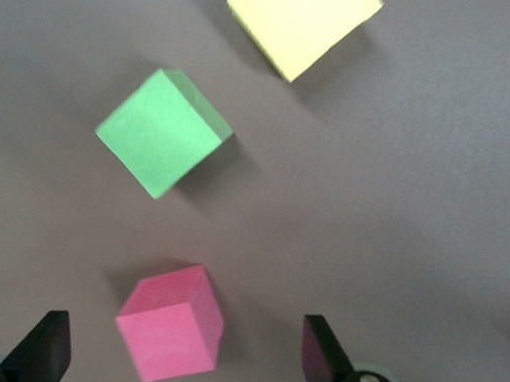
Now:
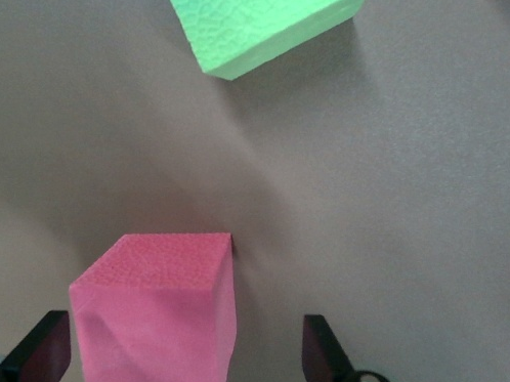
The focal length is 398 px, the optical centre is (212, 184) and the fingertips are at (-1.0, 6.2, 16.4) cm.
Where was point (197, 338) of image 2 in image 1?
[187, 329]
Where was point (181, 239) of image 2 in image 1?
[173, 275]
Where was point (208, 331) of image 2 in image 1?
[195, 324]
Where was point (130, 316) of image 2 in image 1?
[152, 327]
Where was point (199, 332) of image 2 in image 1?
[187, 326]
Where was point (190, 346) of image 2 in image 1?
[185, 334]
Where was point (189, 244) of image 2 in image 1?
[177, 277]
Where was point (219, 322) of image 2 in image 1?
[202, 318]
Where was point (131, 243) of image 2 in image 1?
[145, 284]
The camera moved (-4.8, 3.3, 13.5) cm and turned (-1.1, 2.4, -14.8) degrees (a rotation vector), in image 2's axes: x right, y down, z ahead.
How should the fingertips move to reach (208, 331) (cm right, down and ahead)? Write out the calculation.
Same point in image 1: (195, 324)
Lens distortion: small
Without the rotation = (195, 324) rotated by (1.1, -2.4, 14.8) degrees = (144, 305)
Disparity in x = 144 − 208 = -64 px
Pixels from centre = 144 − 212 = -68 px
Depth = (focal length × move right − pixels from centre × move ahead) ÷ disparity = (398 × (-4.8) − (-68) × 13.5) ÷ (-64) = (-1910.4 − (-918)) ÷ (-64) = -992.4 ÷ (-64) = 15.5 cm
Right of the camera = (x − centre x) × depth ÷ focal length = (208 − 212) × 15.5 ÷ 398 = -0.2 cm
Down from the camera = (y − centre y) × depth ÷ focal length = (331 − 184) × 15.5 ÷ 398 = 5.7 cm
From the fingertips = (right, down, depth) − fingertips = (-0.2, 5.7, 15.5) − (-1.0, 6.2, 16.4) = (0.8, -0.5, -0.9) cm
Would closing now pinch that exact spot? yes
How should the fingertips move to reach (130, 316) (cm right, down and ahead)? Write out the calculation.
Same point in image 1: (152, 327)
Lens distortion: small
Without the rotation = (152, 327) rotated by (1.1, -2.4, 14.8) degrees = (102, 298)
Disparity in x = 102 − 130 = -28 px
Pixels from centre = 102 − 212 = -110 px
Depth = (focal length × move right − pixels from centre × move ahead) ÷ disparity = (398 × (-4.8) − (-110) × 13.5) ÷ (-28) = (-1910.4 − (-1485)) ÷ (-28) = -425.4 ÷ (-28) = 15.2 cm
Right of the camera = (x − centre x) × depth ÷ focal length = (130 − 212) × 15.2 ÷ 398 = -3.1 cm
Down from the camera = (y − centre y) × depth ÷ focal length = (316 − 184) × 15.2 ÷ 398 = 5.0 cm
From the fingertips = (right, down, depth) − fingertips = (-3.1, 5.0, 15.2) − (-1.0, 6.2, 16.4) = (-2.1, -1.2, -1.2) cm
Would closing now pinch that exact spot? maybe
